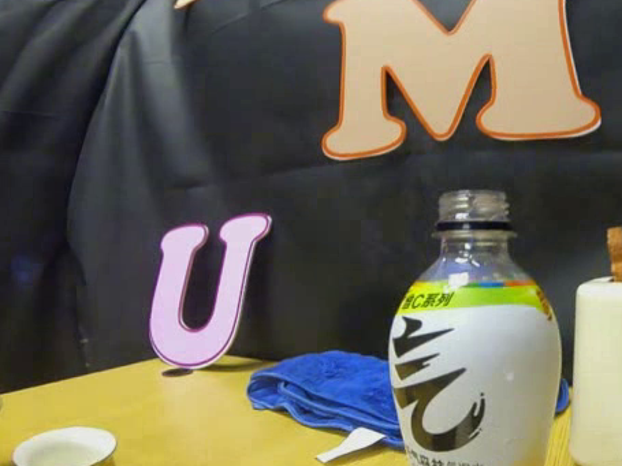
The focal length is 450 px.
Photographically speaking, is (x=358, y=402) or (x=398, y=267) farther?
(x=398, y=267)

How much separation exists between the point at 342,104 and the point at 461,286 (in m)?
0.593

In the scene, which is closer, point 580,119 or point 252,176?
point 580,119

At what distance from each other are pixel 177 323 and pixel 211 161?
357 mm

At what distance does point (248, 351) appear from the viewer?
2.735 feet

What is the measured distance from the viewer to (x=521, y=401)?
11.6cm

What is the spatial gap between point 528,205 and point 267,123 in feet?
1.587

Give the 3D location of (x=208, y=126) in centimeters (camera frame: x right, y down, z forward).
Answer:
(-22.9, -25.0, 88.8)

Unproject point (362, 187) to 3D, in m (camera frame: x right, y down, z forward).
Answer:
(0.074, -0.075, 0.652)

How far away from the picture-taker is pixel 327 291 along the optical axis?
69.9 centimetres

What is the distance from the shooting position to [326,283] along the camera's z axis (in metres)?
0.700

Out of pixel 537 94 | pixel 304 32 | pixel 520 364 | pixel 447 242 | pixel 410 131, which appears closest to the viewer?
pixel 520 364

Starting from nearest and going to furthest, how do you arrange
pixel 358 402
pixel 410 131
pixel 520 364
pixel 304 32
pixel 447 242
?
pixel 520 364 → pixel 447 242 → pixel 358 402 → pixel 410 131 → pixel 304 32

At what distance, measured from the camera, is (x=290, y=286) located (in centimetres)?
74.9

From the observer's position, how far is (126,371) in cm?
81.6

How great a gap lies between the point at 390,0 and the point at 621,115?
423 mm

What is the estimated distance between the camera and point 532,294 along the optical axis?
128mm

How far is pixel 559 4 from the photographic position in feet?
1.549

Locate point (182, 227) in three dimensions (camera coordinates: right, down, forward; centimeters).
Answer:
(-28.4, -2.3, 93.7)

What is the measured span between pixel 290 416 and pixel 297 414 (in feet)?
0.092

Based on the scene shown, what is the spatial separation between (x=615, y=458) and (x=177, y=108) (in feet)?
3.460

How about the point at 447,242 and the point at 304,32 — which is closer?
the point at 447,242

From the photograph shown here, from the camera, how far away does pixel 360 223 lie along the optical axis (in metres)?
0.656
